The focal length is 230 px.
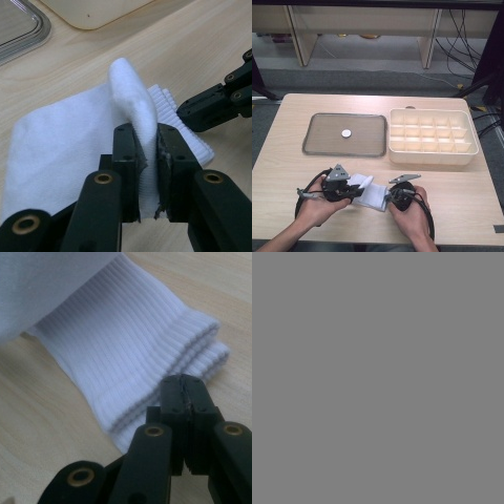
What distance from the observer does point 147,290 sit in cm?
12.1

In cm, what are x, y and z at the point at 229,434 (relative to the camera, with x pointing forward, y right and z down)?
(6.1, 2.9, 1.6)

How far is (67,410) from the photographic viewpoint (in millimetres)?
132

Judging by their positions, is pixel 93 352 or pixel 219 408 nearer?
pixel 219 408

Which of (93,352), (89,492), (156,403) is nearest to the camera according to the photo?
(89,492)

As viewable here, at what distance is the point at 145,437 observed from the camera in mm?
64

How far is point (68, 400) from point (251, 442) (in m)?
0.10

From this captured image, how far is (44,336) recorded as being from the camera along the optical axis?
5.83 inches

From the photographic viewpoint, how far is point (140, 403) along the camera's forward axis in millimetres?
88

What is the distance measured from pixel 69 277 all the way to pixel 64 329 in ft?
0.14

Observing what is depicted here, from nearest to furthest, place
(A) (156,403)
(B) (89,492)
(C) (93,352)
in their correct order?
(B) (89,492)
(A) (156,403)
(C) (93,352)

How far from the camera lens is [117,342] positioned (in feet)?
0.40

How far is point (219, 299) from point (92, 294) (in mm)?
74

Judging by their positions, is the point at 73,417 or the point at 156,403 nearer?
the point at 156,403

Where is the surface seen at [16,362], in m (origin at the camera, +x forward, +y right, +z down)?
(0.153, -0.068, -0.010)

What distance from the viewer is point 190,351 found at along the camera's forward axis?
0.09 metres

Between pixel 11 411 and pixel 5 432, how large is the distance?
0.45 inches

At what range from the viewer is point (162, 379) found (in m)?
0.09

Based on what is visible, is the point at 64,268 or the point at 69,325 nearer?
the point at 64,268

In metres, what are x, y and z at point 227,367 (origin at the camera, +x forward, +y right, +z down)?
(0.111, 0.052, -0.005)

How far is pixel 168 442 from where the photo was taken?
0.199 ft

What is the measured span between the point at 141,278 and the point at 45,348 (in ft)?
0.24

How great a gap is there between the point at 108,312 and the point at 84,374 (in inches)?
1.47
